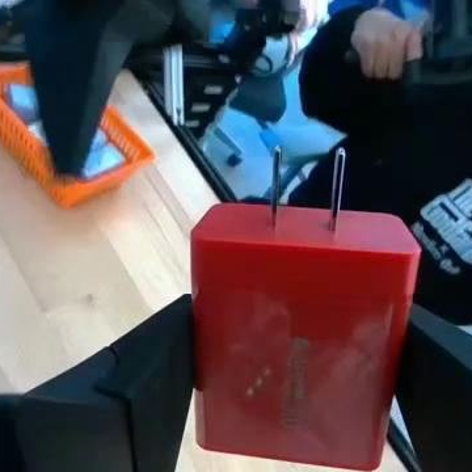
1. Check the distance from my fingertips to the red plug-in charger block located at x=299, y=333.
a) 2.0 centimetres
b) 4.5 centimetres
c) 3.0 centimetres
a)
